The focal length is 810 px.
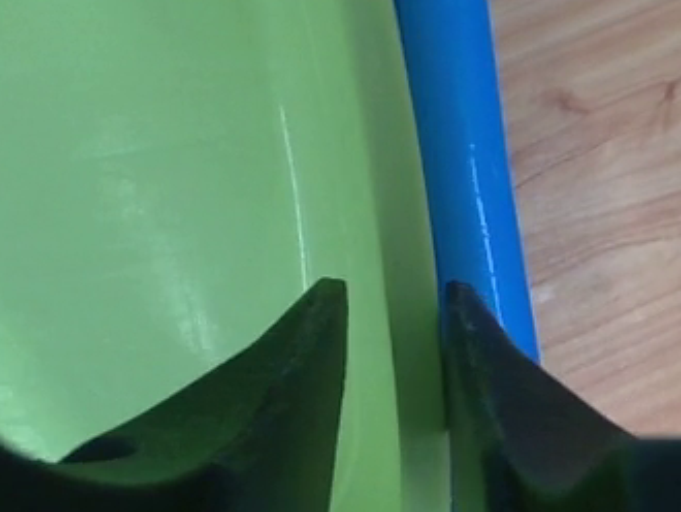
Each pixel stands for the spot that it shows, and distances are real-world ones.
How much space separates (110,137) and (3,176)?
0.132 feet

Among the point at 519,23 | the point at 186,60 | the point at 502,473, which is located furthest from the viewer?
the point at 519,23

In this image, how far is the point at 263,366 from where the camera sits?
0.339 feet

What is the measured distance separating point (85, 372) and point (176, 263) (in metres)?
0.051

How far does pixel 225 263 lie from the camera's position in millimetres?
275

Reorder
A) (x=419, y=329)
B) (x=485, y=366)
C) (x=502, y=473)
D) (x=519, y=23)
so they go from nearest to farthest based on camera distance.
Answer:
(x=502, y=473) → (x=485, y=366) → (x=419, y=329) → (x=519, y=23)

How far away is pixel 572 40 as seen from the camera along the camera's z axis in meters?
0.285

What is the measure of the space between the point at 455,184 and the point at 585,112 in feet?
0.442

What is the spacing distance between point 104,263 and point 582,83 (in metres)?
0.181

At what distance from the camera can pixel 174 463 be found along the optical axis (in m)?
0.071

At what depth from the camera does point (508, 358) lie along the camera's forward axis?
0.340 ft

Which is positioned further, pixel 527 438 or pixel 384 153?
pixel 384 153

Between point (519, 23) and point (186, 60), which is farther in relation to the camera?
point (519, 23)

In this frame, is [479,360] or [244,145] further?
[244,145]

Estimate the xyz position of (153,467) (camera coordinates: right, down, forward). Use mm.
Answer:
(-15, 18, 71)

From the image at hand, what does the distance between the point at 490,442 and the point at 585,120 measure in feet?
0.776

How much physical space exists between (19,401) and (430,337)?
190mm

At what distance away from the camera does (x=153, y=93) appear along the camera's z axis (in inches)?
10.33

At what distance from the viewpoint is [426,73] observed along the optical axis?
0.173m

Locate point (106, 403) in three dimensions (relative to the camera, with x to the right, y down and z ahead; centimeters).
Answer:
(-7.9, 5.0, 28.8)

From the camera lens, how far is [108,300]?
28.3 cm

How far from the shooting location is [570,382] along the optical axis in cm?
31.3

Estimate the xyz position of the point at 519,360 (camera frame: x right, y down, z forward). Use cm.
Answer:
(2.3, 1.3, 10.2)
